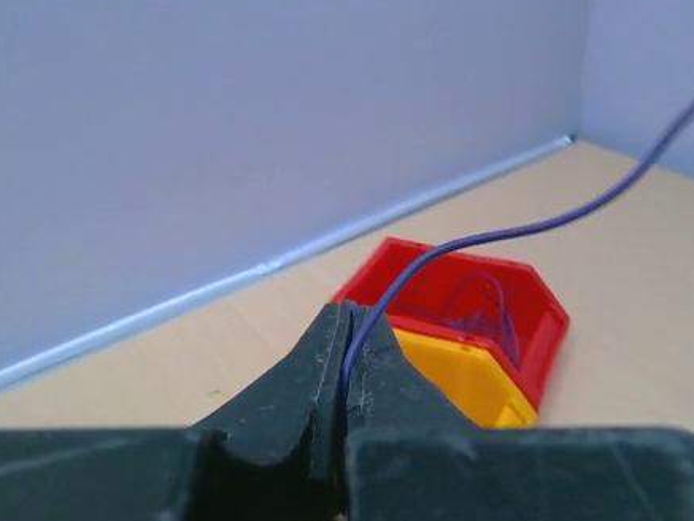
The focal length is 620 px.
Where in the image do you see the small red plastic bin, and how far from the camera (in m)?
[542,332], 0.510 m

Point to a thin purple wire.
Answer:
[534, 227]

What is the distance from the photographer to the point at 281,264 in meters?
0.729

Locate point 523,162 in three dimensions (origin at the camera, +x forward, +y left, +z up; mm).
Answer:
(886, -256, 141)

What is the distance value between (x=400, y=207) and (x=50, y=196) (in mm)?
412

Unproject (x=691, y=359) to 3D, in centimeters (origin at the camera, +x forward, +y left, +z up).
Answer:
(52.7, -30.2, -8.7)

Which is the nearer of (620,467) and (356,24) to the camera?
(620,467)

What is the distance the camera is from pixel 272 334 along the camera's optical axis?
61.2 centimetres

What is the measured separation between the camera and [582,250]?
683 millimetres

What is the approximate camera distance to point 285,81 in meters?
0.639

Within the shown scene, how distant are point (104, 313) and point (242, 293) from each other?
13.9 cm

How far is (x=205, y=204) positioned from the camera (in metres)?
0.652

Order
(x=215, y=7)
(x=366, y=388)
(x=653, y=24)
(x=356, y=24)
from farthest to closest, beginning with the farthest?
1. (x=653, y=24)
2. (x=356, y=24)
3. (x=215, y=7)
4. (x=366, y=388)

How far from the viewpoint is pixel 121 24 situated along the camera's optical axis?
0.529m

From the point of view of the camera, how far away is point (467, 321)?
58.1 centimetres

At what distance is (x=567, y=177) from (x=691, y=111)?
0.564ft

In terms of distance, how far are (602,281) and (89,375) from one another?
0.512m

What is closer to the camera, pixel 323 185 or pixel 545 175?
pixel 323 185

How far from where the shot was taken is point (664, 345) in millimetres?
545
